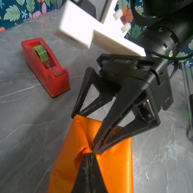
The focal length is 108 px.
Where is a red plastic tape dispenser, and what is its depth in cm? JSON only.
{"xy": [45, 70], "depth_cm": 26.8}
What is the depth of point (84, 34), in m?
0.09
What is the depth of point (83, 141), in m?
0.12
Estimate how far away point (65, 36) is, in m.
0.09
